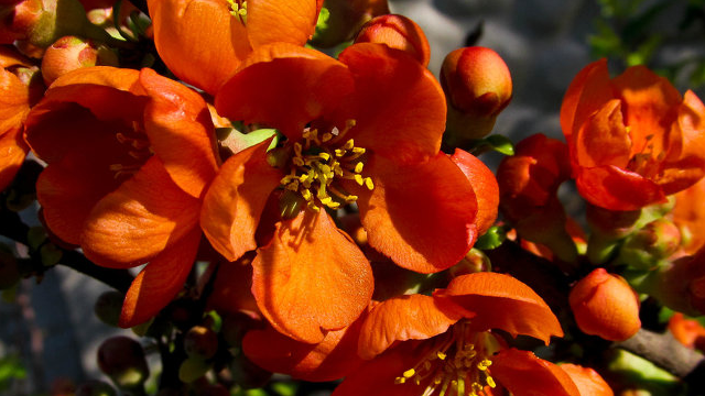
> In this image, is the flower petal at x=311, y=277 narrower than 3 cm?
yes
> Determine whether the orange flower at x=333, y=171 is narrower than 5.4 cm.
yes
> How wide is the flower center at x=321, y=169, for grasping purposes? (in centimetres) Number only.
1.3
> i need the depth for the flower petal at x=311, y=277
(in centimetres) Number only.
10.5
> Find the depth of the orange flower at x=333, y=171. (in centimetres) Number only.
11.0
